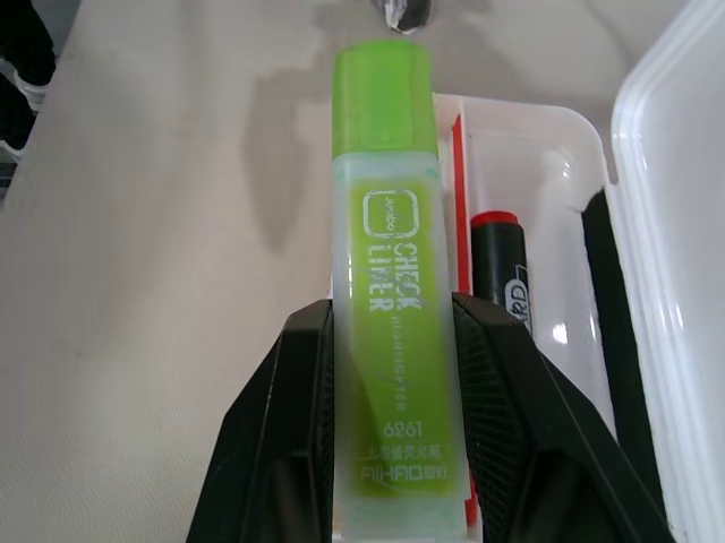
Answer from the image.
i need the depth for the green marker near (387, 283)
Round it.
9 centimetres.

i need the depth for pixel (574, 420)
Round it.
6 centimetres.

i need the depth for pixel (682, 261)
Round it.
11 centimetres.

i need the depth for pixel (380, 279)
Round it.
9 centimetres.

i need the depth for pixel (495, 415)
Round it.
7 centimetres.

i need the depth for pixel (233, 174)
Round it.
16 centimetres.

